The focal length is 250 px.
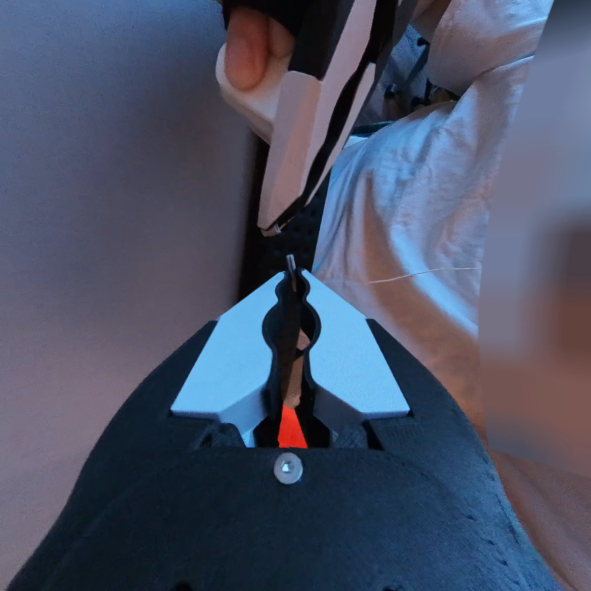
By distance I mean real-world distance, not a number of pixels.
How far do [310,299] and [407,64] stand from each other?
2075 millimetres

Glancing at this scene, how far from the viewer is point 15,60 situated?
0.411 feet

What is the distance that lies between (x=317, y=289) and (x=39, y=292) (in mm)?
175

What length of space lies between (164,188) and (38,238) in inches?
3.26

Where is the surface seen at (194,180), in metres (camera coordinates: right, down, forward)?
(-0.083, -0.094, 0.203)

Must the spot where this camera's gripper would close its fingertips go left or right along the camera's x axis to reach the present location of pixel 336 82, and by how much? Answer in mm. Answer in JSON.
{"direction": "right", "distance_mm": 17}

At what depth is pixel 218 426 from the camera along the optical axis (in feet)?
0.201

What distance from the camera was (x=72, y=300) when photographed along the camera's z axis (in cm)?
16.8

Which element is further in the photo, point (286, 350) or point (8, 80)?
point (286, 350)

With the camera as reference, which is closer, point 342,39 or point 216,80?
point 342,39

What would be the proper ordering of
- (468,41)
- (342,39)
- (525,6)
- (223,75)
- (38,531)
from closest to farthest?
(342,39)
(223,75)
(38,531)
(525,6)
(468,41)

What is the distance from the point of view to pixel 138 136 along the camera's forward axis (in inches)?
6.65

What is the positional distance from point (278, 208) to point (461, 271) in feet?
0.723

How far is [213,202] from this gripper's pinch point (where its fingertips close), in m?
0.120

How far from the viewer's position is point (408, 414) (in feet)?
0.209

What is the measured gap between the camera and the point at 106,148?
0.160 m

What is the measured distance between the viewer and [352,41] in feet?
0.314

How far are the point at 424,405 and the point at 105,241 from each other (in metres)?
0.208

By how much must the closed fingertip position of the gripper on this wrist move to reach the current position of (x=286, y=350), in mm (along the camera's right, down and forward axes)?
(-11, 87, 174)

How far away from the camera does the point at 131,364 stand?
0.208 metres

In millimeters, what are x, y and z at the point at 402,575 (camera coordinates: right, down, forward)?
(16, 43, 38)

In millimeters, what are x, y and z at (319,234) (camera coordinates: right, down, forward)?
(31, -80, 322)

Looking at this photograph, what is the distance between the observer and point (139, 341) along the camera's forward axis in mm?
208

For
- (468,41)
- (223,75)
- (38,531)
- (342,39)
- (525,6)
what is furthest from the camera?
(468,41)

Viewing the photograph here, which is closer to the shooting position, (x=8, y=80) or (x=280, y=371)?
(x=8, y=80)

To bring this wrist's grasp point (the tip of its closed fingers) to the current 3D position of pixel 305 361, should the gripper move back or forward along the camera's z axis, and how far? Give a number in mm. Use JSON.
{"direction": "back", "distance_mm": 74}

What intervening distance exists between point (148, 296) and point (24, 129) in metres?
0.117
